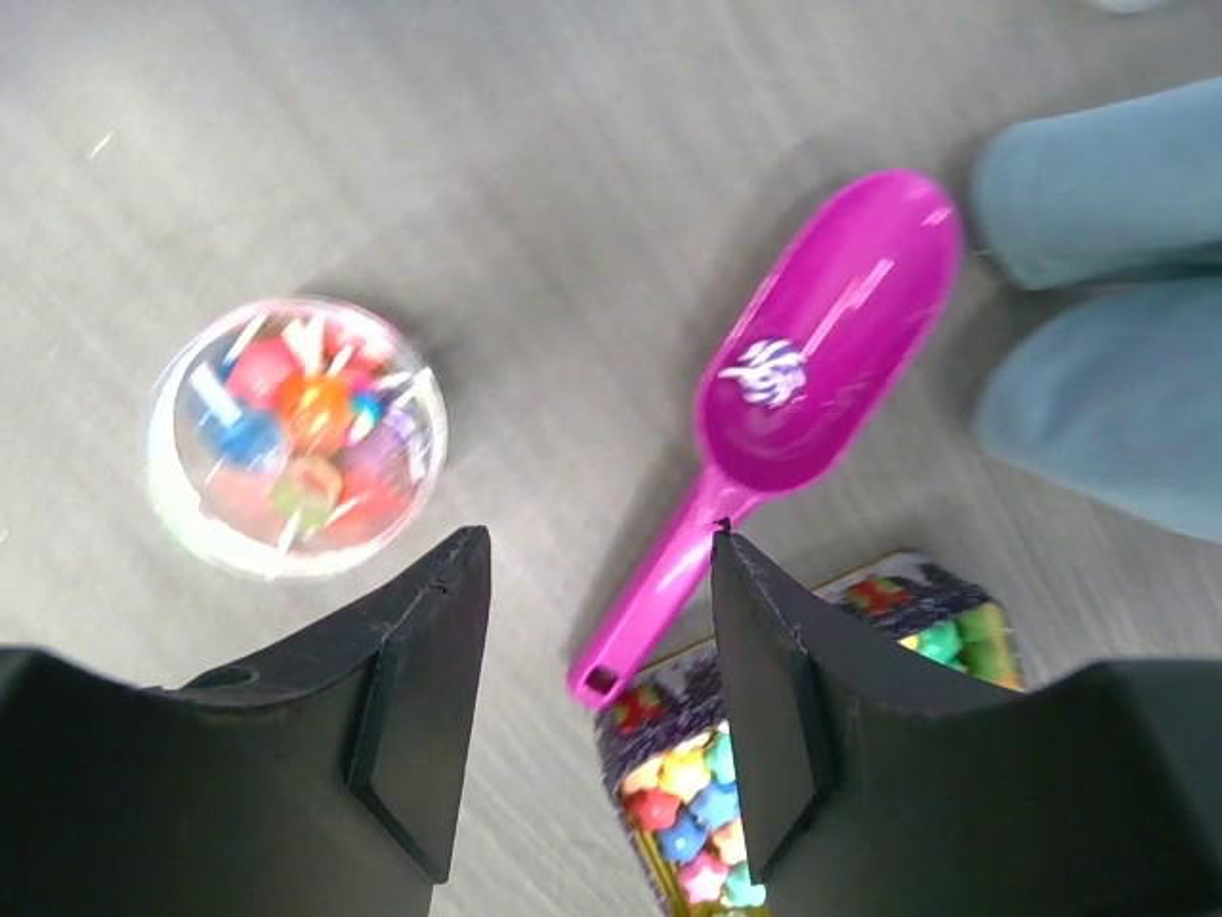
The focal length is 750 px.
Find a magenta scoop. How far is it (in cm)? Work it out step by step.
Position in the image: (854, 295)
Edge pixels: (577, 696), (933, 181)
Span in the image = sqrt((933 - 577)^2 + (696 - 181)^2) = 626 px
Real span: about 22.9 cm
Distance from the camera = focal length * real span / span in the image = 750 * 22.9 / 626 = 27.4 cm
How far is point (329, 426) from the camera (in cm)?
23.8
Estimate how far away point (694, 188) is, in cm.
28.3
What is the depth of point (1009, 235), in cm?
26.7
